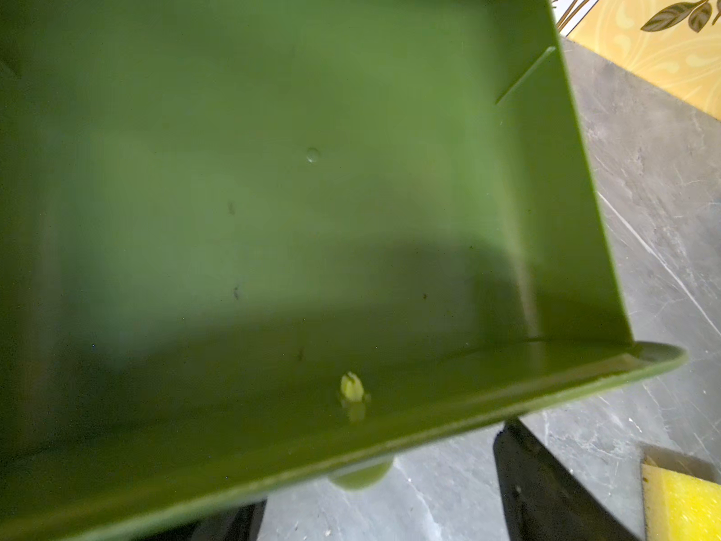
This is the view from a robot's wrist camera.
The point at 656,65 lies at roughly 358 mm from the camera.
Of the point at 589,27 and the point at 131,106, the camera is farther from the point at 589,27.
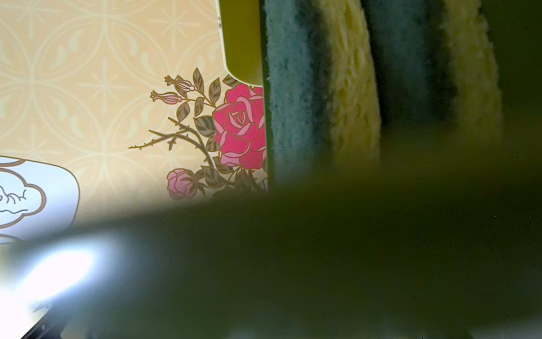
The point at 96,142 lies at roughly 550 mm from the camera.
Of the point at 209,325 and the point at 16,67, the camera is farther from the point at 16,67.
